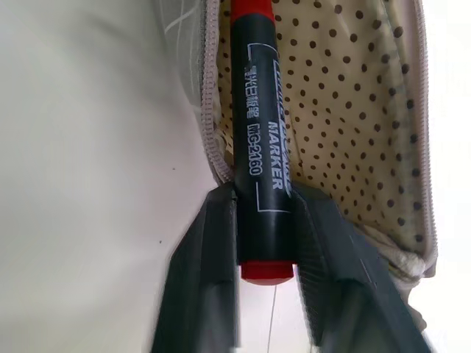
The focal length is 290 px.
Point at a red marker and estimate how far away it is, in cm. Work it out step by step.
Pixel: (259, 140)
Endpoints: (233, 143), (285, 141)
Span in the image = sqrt((285 - 233)**2 + (143 - 141)**2) = 52 px
True span ~ 1.7 cm
Distance = focal length * true span / span in the image = 290 * 1.7 / 52 = 9.5 cm
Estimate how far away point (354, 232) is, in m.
0.067
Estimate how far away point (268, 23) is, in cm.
10.3
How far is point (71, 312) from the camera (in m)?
0.132
